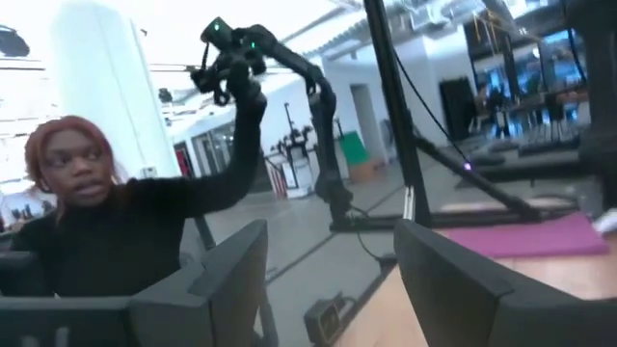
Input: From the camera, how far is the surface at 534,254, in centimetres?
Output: The camera is 51.8 cm from the surface at 534,254.
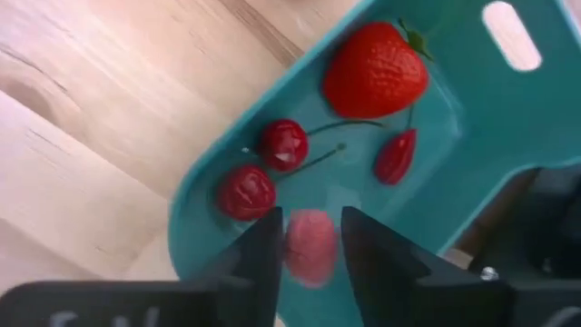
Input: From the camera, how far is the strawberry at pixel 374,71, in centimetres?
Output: The camera is 12.1 cm from the strawberry at pixel 374,71.
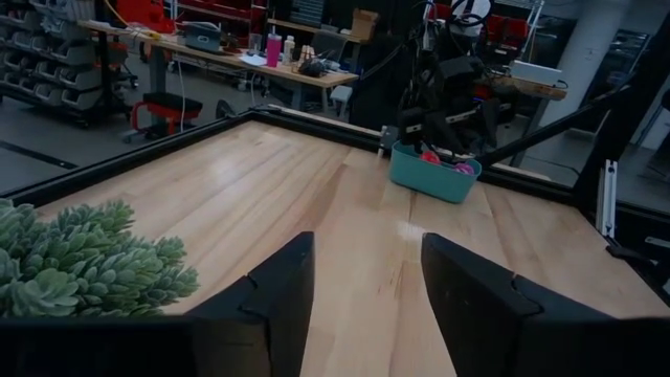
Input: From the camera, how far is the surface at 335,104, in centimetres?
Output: The camera is 231.3 cm from the surface at 335,104.
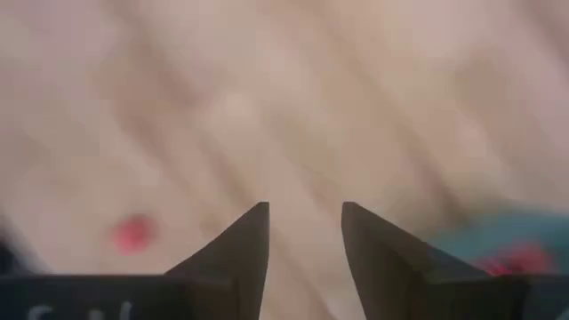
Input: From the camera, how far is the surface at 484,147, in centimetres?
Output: The camera is 22.7 cm from the surface at 484,147.
